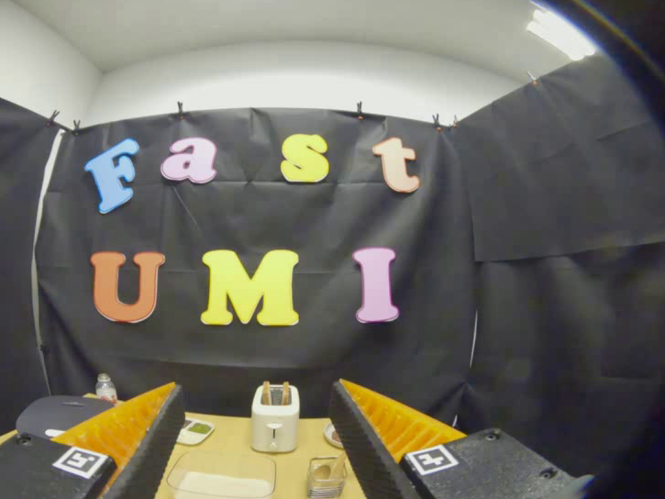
camera to the white toaster at <274, 418> distance pls
A: 15.1 cm
B: 30.4 cm
C: 61.0 cm
C
How much distance separates the camera from the rice cooker at <58, 415>?
A: 46.4 cm
B: 29.4 cm
B
The spot at pixel <415, 213> — depth?
A: 467.1 cm
B: 242.1 cm
C: 125.5 cm
D: 65.1 cm
C
Compute the depth of the spot at pixel <282, 459> in camera coordinates.
A: 27.7 cm
B: 57.6 cm
B
Checking: how far is the spot at pixel <221, 241> from the white toaster at <274, 418>?
A: 262.2 cm
B: 172.3 cm
C: 74.4 cm
D: 113.2 cm
C
Distance of the spot at pixel <221, 241> from camera < 50 cm?
A: Yes
B: No
B
